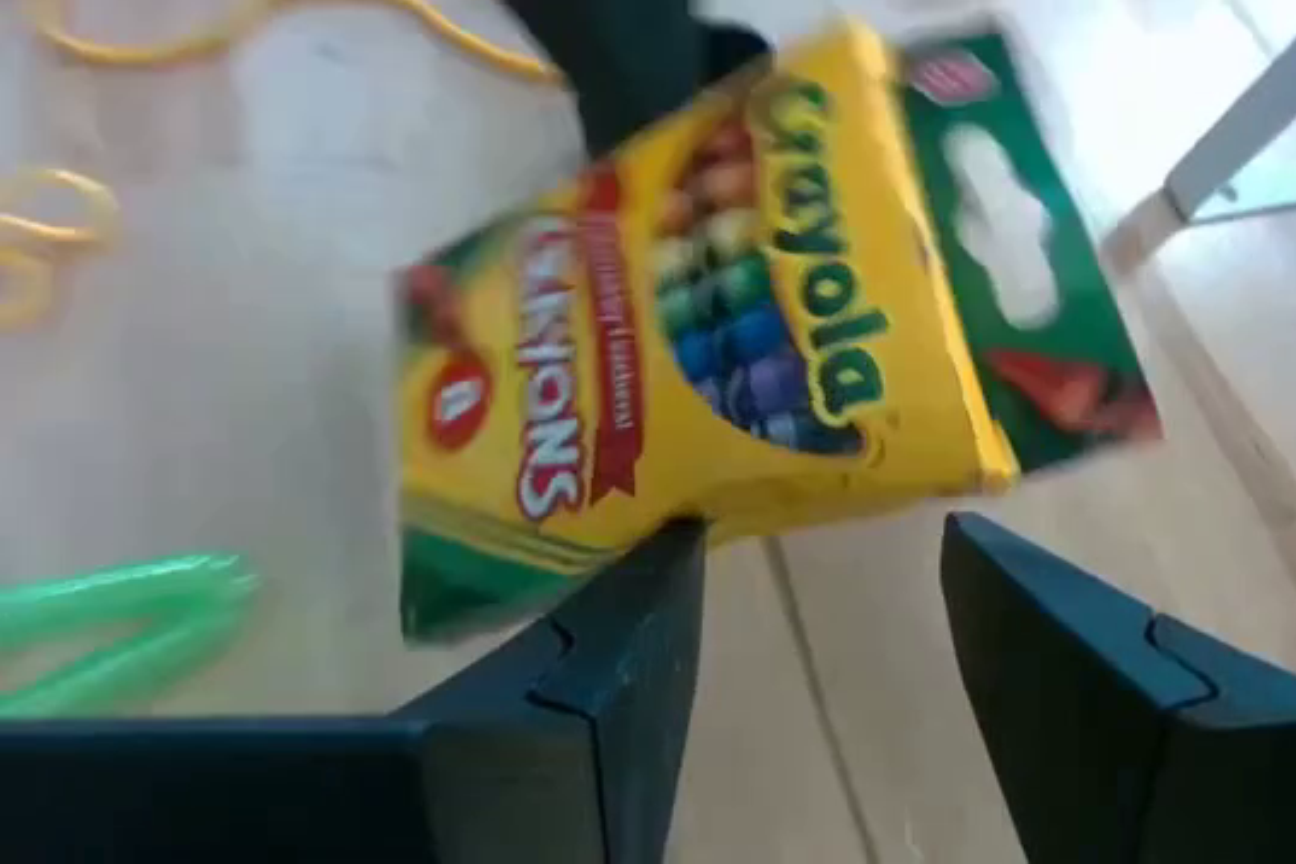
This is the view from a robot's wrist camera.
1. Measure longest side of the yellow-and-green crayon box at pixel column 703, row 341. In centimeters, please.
10.2 centimeters
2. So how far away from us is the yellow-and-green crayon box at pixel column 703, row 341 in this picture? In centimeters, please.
10.2 centimeters
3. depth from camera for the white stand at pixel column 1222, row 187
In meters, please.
0.210 meters
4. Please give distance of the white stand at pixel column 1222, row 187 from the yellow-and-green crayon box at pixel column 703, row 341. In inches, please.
7.0 inches
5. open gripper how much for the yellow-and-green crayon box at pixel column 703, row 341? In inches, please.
2.4 inches
